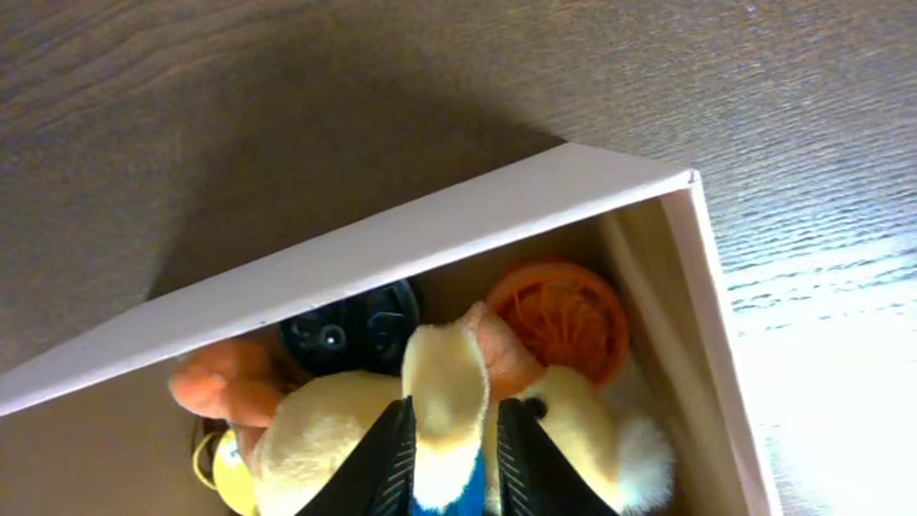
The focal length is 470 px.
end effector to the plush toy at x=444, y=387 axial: 1.1 centimeters.
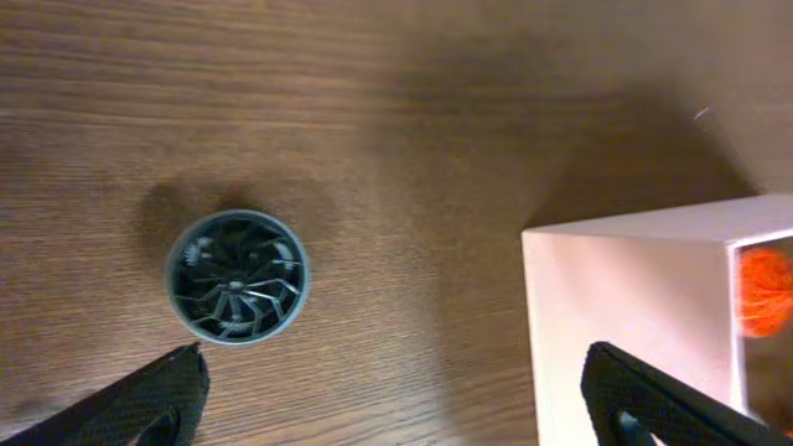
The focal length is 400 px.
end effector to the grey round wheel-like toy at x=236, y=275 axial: 6.4 centimeters.
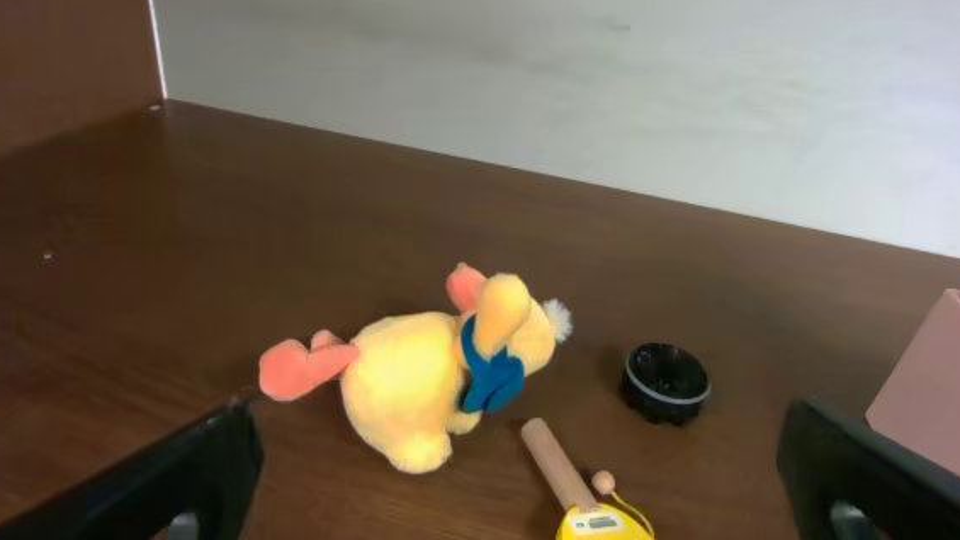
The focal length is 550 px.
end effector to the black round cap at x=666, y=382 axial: 19.7 centimeters.
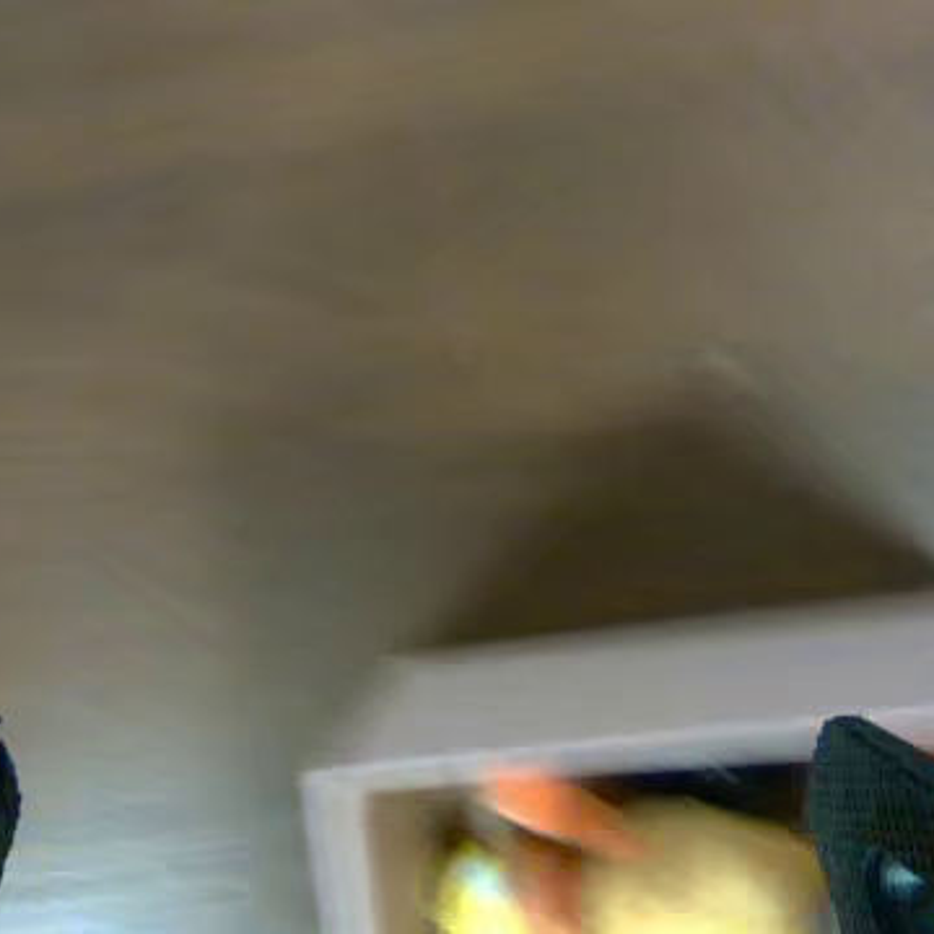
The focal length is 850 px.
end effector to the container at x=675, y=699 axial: 9.6 centimeters.
